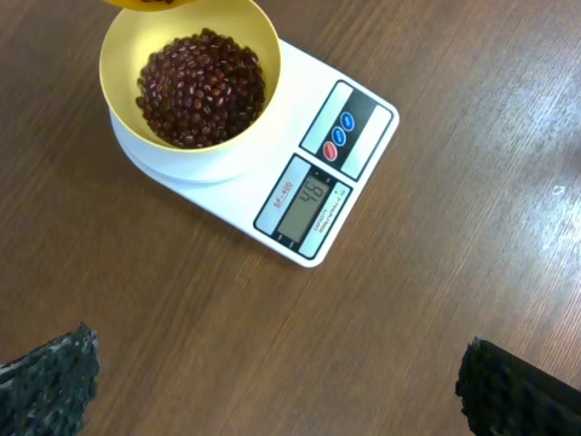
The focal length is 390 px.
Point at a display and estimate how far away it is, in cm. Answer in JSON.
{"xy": [293, 225], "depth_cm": 31.0}
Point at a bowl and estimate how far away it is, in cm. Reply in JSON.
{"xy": [143, 30], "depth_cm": 27.9}
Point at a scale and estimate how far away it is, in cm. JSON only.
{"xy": [280, 185], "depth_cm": 31.0}
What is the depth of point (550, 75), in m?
0.35
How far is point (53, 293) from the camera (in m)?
0.32
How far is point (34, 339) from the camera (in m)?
0.31
